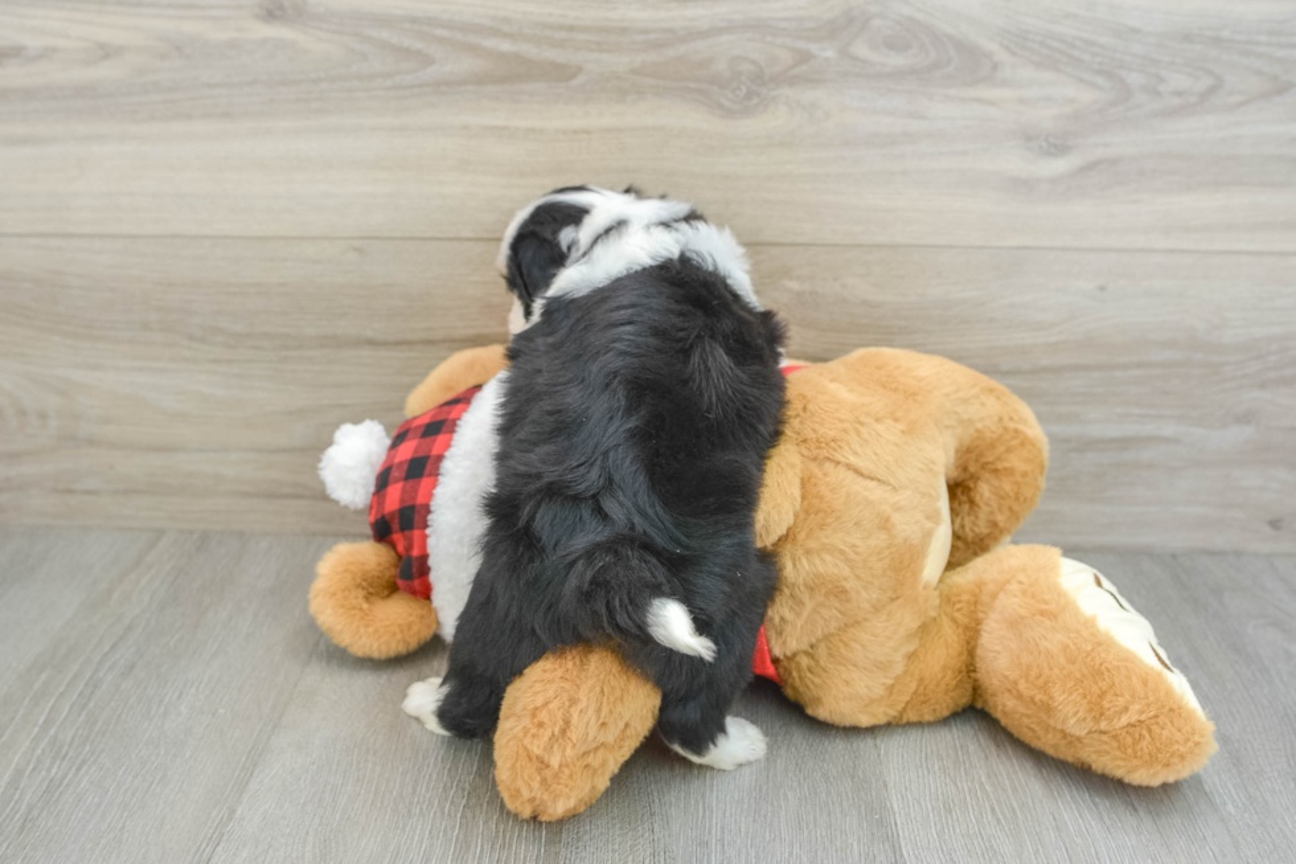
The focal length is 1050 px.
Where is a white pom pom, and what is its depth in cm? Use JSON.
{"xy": [353, 462], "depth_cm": 62.1}
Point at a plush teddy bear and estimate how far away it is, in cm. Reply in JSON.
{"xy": [847, 593], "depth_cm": 52.3}
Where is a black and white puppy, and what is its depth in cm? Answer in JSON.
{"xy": [624, 469], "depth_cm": 45.5}
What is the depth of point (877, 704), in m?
0.56
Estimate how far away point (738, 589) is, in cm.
47.2
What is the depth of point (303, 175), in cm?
64.9
